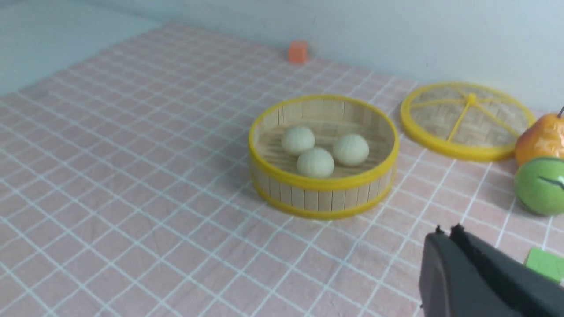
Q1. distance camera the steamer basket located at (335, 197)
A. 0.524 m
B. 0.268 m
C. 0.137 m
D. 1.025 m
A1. A

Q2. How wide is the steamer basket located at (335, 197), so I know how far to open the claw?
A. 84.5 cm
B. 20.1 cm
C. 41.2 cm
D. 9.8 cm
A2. B

